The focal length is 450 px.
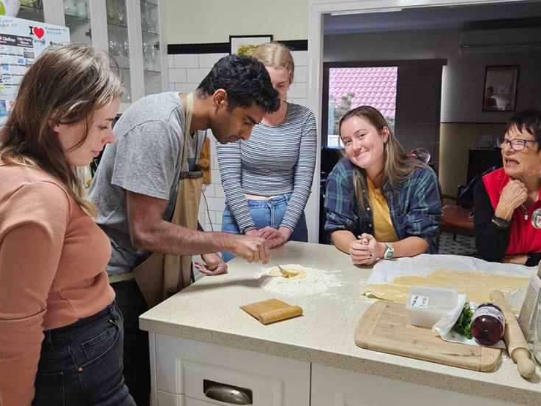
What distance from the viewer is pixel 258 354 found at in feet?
3.59

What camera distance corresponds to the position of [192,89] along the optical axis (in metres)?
3.17

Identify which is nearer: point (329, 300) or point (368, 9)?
point (329, 300)

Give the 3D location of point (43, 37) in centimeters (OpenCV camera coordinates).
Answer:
(-102, -75, 206)

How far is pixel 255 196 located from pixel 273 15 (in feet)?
4.73

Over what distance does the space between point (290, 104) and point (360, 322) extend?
1.28m

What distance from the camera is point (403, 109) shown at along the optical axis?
6.73 meters

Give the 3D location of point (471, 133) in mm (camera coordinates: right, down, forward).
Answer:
(2920, -1006, 6571)

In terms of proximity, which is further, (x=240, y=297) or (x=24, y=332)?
(x=240, y=297)

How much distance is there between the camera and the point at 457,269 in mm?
1489

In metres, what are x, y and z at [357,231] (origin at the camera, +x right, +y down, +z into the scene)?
(0.35, 0.11, 1.81)

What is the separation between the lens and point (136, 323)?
136cm

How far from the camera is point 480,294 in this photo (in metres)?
1.26

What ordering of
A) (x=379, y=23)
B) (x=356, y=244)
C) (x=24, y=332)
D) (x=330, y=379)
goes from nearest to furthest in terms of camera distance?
(x=24, y=332)
(x=330, y=379)
(x=356, y=244)
(x=379, y=23)

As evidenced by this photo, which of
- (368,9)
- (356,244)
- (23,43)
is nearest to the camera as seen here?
(356,244)

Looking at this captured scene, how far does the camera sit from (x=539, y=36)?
609 centimetres

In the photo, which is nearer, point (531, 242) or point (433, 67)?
point (531, 242)

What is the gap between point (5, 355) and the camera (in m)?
0.78

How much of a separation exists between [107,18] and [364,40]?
509 centimetres

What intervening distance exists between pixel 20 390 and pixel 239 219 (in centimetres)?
120

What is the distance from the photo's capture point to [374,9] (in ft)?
8.96

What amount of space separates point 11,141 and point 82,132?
0.13 metres

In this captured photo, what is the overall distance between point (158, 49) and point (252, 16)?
69 centimetres
